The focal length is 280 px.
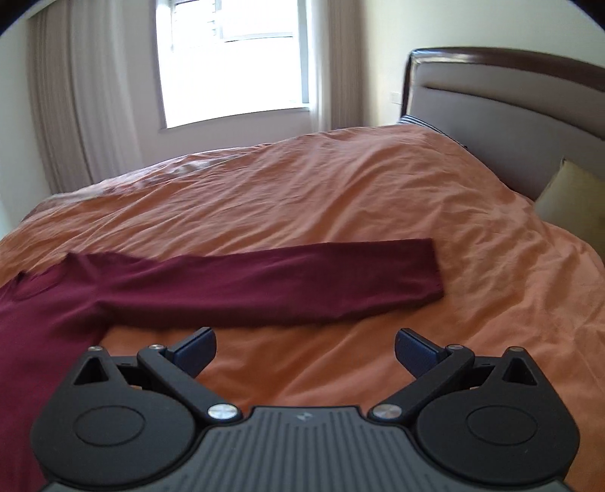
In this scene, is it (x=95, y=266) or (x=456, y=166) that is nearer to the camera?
(x=95, y=266)

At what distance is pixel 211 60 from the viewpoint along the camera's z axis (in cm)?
214.8

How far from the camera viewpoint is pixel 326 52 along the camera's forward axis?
1.917 m

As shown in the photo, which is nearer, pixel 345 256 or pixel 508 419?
pixel 508 419

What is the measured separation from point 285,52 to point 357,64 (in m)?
0.888

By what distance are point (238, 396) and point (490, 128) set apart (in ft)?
3.864

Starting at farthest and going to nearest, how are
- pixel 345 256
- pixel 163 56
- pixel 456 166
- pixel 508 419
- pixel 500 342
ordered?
pixel 163 56 > pixel 456 166 > pixel 345 256 > pixel 500 342 > pixel 508 419

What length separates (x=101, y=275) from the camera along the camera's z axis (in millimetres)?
354

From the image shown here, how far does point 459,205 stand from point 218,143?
2.440 meters

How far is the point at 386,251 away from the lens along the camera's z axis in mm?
319

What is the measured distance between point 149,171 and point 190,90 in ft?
5.238

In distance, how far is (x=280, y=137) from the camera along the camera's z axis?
7.994ft

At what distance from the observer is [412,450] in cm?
4.3

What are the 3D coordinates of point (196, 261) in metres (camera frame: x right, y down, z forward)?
(-0.150, -0.005, 0.365)

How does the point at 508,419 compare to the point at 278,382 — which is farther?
the point at 278,382

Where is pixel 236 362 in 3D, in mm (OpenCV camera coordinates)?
(-64, 90, 242)

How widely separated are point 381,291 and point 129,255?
1.258 feet

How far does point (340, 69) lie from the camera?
2.033 m

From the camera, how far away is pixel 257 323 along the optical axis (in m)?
0.279

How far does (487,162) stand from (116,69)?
2758 mm

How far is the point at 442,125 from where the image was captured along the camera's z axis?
1.086m

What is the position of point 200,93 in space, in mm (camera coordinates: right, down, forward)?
(-1031, -1690, 2240)

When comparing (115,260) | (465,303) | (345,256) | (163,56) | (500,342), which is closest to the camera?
(500,342)
